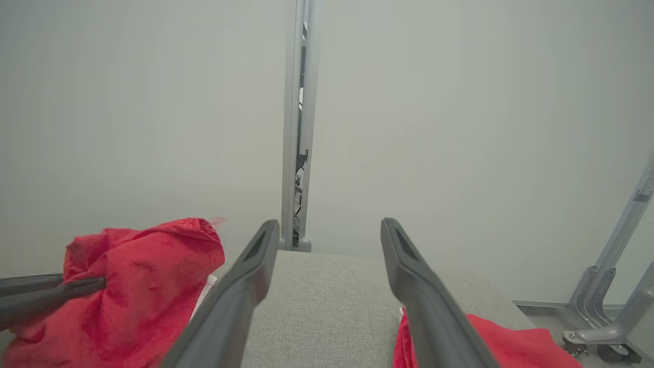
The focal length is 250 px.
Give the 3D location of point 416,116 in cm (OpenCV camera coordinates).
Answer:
(22.2, -21.8, 62.5)

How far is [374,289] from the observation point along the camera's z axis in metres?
0.358

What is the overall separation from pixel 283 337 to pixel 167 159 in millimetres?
588

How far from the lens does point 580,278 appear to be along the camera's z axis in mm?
796

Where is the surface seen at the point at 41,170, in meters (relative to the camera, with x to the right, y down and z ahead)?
(-0.756, -0.088, 0.637)

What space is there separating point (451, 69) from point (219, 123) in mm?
572

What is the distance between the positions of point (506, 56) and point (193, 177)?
0.823 m

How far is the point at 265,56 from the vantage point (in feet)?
1.888

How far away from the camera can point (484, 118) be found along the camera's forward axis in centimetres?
62.6

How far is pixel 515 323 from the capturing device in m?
0.334

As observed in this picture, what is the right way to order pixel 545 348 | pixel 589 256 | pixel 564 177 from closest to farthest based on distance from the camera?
pixel 545 348, pixel 564 177, pixel 589 256

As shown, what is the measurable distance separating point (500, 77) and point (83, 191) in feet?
3.636

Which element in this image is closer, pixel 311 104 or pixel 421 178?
pixel 311 104

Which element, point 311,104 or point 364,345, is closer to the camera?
point 364,345

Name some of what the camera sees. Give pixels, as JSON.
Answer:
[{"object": "garment", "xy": [143, 270]}]

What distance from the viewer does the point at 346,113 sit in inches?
24.62

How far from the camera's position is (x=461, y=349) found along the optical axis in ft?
0.179

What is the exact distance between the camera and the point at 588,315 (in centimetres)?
79.3
